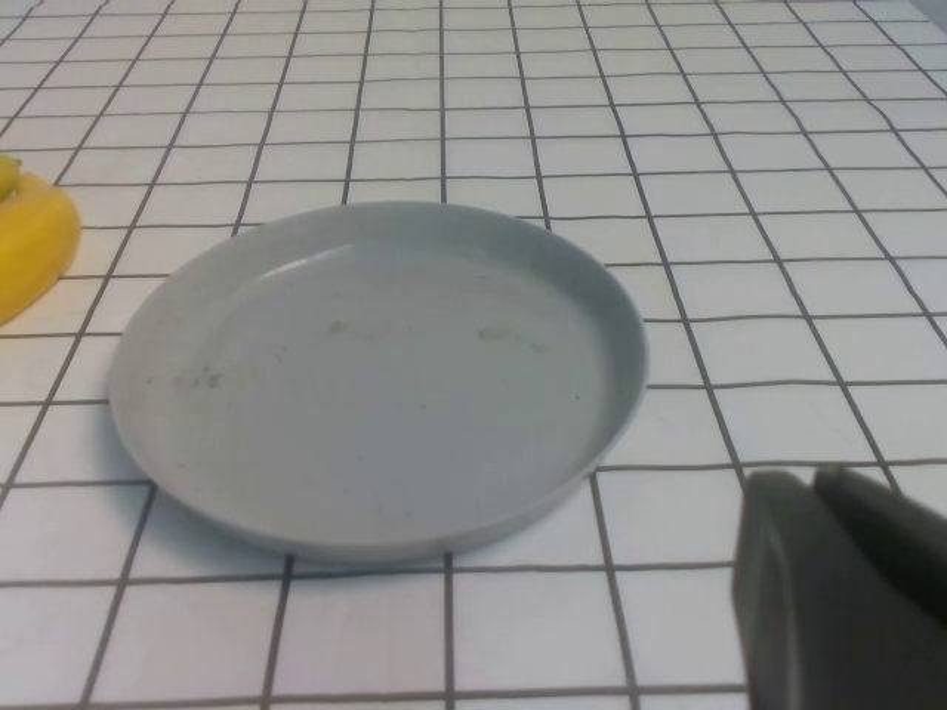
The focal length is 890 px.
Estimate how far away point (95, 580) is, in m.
0.28
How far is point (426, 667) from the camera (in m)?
0.25
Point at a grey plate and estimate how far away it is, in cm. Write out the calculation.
Position in the image: (378, 372)
Endpoints: (108, 383), (645, 383)
Size in the image = 645 - 108 = 537 px
Physical size ≈ 18.7 cm
Distance from the camera = focal length * physical size / size in the image = 890 * 18.7 / 537 = 31.0 cm
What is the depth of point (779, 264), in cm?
40.1
